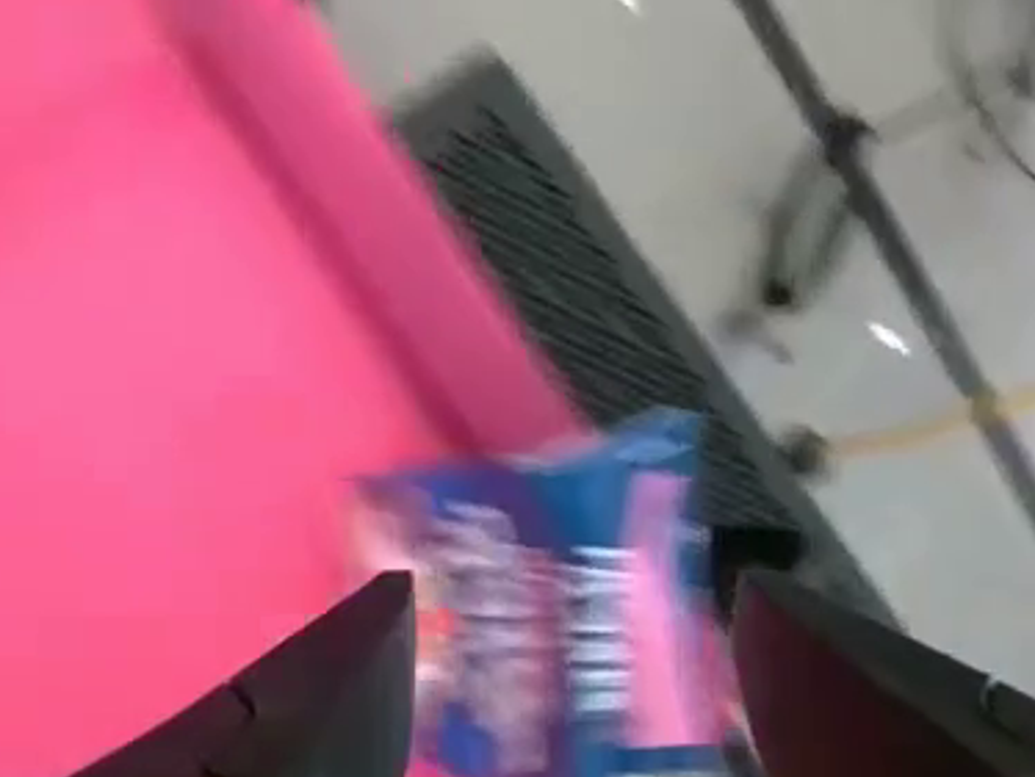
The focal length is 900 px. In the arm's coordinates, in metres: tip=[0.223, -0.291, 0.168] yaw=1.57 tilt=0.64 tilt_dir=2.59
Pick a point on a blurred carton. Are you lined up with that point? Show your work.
Blurred carton: pixel (549, 653)
Spot straight below the gripper: (314, 608)
Error right in the picture ≈ 0.021 m
Error up in the picture ≈ -0.008 m
Picture right, in the arm's axes = (cos(yaw), sin(yaw)) = (cos(1.57), sin(1.57)) = (0.001, 1.000)
Picture up, in the arm's axes = (-sin(yaw), cos(yaw)) = (-1.000, 0.001)
Move = error right × picture right + error up × picture up = 0.021 × (0.001, 1.000) + (-0.008) × (-1.000, 0.001) = (0.008, 0.021) m
Goal = tip + move = (0.223, -0.291) + (0.008, 0.021) = (0.231, -0.270) m
Distance to move = √(0.008² + 0.021²) = 0.022 m
Lined up (within 0.02 m)? 0.022 ≥ 0.02, so no
